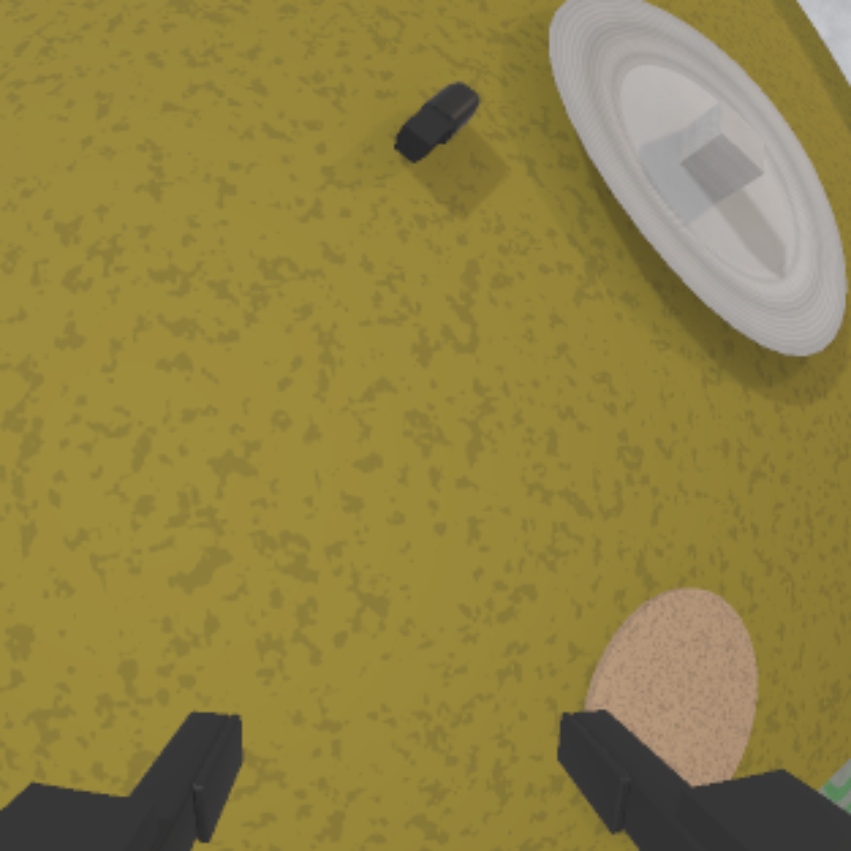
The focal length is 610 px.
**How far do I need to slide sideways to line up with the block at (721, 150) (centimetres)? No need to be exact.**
Right by 17 centimetres.

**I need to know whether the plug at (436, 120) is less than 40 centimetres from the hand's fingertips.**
Yes.

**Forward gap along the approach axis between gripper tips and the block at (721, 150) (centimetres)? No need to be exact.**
Roughly 12 centimetres.

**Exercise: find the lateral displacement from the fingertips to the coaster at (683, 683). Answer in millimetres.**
Right by 121 millimetres.

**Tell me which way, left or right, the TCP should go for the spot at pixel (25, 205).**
Left.

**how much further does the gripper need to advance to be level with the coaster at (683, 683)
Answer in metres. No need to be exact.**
Roughly 0.09 metres.

